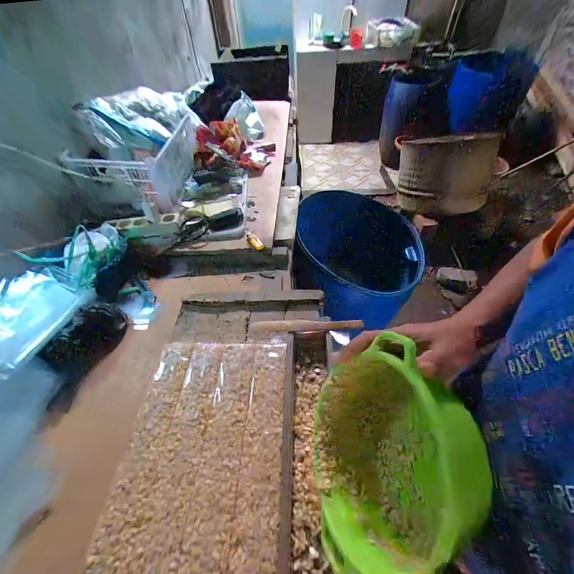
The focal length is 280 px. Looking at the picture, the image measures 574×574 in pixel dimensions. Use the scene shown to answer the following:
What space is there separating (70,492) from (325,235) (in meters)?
0.90

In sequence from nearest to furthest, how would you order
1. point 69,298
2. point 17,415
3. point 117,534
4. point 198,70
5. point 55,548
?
point 117,534, point 55,548, point 17,415, point 69,298, point 198,70

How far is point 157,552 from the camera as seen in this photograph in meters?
0.37

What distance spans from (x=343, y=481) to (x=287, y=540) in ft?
0.35

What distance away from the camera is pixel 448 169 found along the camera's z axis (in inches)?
27.68

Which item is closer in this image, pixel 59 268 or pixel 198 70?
pixel 59 268

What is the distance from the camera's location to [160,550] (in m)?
0.37

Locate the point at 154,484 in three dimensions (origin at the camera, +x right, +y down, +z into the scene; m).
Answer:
(-0.194, 0.291, 0.423)

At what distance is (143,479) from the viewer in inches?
16.82

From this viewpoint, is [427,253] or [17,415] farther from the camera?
[427,253]

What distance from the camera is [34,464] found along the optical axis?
0.53 meters

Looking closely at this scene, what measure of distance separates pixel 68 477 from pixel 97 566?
226mm

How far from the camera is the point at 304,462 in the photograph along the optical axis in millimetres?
440

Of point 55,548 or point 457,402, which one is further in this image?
point 55,548

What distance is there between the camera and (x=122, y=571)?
36.5 cm

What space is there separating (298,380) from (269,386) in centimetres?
6.3

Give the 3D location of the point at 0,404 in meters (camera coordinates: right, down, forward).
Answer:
(-0.547, 0.226, 0.555)

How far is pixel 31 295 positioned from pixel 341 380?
76.9cm

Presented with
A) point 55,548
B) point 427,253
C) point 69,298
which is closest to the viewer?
point 55,548

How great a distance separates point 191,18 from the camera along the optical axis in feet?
5.42

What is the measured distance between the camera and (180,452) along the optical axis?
0.45 m

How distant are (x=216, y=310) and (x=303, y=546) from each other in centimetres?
45.0

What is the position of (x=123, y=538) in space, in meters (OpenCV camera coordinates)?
(-0.219, 0.338, 0.386)
